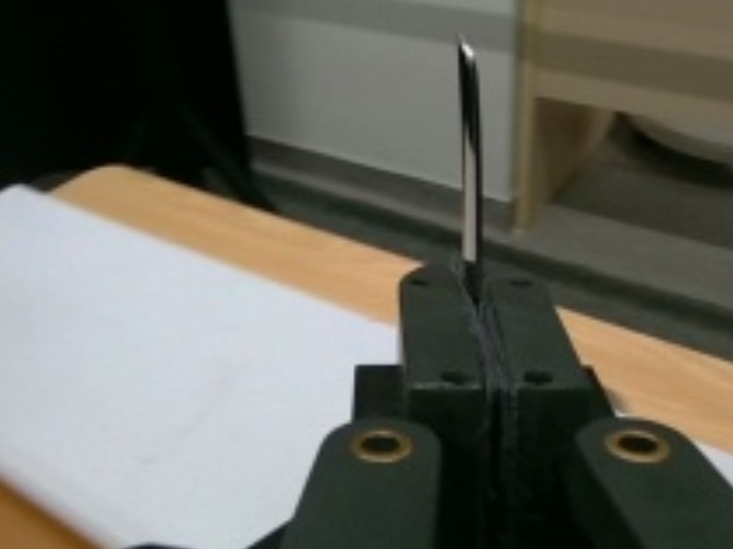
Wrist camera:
<question>Of point (12,133) and point (383,297), which lies nearer to the camera?
[A] point (12,133)
[B] point (383,297)</question>
<answer>B</answer>
<question>Depth reading at point (627,95)?
[A] 2507 millimetres
[B] 4559 millimetres
[C] 1378 millimetres
[D] 758 millimetres</question>
<answer>C</answer>
<question>Which is nearer to us in this shot, point (623,60) or point (519,449)?
[A] point (519,449)
[B] point (623,60)</question>
<answer>A</answer>
<question>Point (5,286) nearer to the lens than point (526,377)?
[A] Yes
[B] No</question>
<answer>B</answer>
<question>How far off is point (5,286) from point (519,449)?
[A] 574 millimetres
[B] 317 millimetres</question>
<answer>A</answer>
